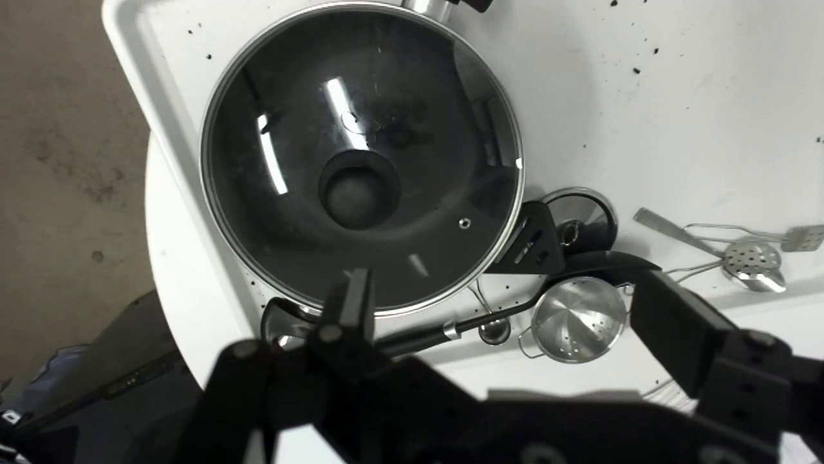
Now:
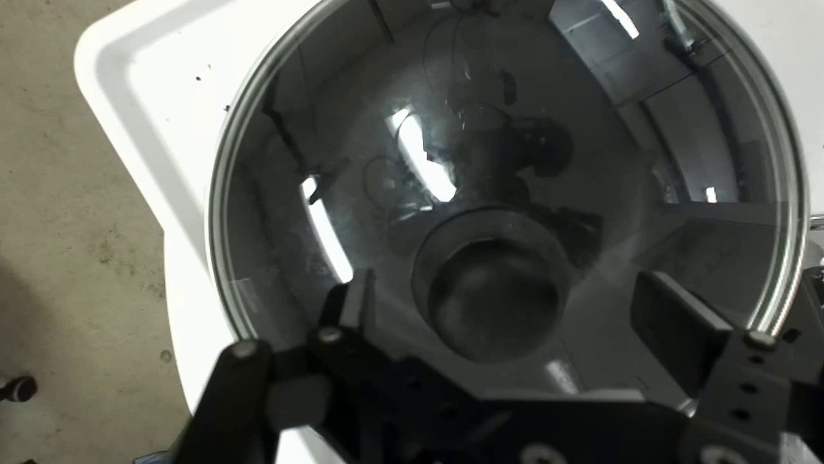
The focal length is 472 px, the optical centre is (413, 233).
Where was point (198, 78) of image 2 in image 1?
[190, 32]
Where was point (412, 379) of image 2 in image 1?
on the gripper
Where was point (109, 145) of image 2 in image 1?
[57, 45]
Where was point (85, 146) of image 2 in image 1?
[30, 42]
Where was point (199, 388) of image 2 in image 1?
[161, 259]
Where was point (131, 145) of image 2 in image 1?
[135, 72]
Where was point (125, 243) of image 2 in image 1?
[65, 144]
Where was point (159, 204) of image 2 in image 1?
[151, 118]
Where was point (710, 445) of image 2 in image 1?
on the gripper
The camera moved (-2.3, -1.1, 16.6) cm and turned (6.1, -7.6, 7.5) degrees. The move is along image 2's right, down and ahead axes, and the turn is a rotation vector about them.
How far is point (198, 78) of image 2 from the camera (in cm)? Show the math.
Match in image 1: (190, 32)
Lens distortion: small
Corrected for the turn = (190, 32) rotated by (-6.1, 7.6, -7.5) degrees = (250, 122)
Shift in x = 250 − 198 = 52 px
Pixels from centre = 250 − 413 = -163 px
Depth = (focal length × move right − pixels from centre × move ahead) / shift = (472 × (-2.3) − (-163) × 16.6) / 52 = (-1085.6 − (-2705.8)) / 52 = 1620.2 / 52 = 31.2 cm
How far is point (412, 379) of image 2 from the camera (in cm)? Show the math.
Match in image 1: it moves with the camera, so can't triangulate
Depth ≈ 9.3 cm
